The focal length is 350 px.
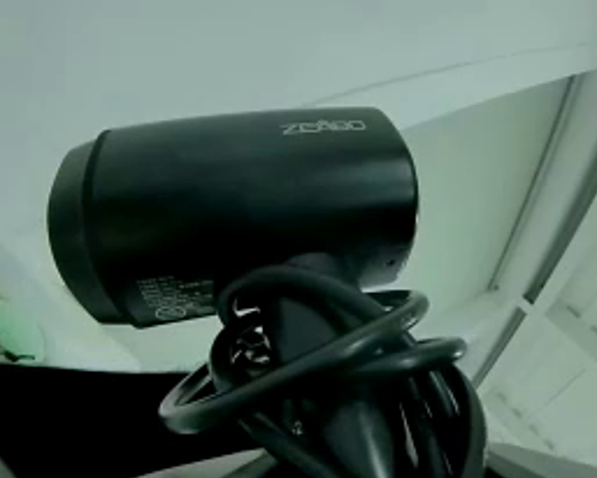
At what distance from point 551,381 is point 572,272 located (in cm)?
117.0

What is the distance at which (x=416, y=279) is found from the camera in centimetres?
140.3

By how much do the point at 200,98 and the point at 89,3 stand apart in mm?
159

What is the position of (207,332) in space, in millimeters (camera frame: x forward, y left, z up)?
(838, 224, -225)

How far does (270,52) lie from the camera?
420mm

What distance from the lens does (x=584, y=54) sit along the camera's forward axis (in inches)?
30.28

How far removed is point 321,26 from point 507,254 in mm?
1940

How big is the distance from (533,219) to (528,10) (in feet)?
4.482

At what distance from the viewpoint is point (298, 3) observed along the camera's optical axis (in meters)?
0.398

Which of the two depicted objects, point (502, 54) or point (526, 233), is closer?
point (502, 54)

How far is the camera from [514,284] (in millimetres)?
1966

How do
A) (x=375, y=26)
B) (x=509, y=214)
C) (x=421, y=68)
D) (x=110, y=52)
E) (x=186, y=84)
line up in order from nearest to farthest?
(x=110, y=52), (x=186, y=84), (x=375, y=26), (x=421, y=68), (x=509, y=214)

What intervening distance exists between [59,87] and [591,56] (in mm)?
1282

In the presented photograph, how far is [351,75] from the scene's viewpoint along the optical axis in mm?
495

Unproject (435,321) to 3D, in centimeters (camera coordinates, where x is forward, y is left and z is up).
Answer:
(192.8, -80.6, -48.7)

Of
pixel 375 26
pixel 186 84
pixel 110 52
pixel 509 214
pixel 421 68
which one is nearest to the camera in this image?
pixel 110 52

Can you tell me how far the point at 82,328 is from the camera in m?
0.479

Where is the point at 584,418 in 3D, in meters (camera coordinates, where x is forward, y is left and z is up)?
(1.976, -2.220, -1.411)

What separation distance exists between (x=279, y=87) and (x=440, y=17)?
300 mm

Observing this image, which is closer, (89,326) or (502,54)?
(89,326)

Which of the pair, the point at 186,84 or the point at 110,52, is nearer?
the point at 110,52

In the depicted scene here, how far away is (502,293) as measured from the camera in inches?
82.11

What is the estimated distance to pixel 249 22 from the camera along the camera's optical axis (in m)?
0.387
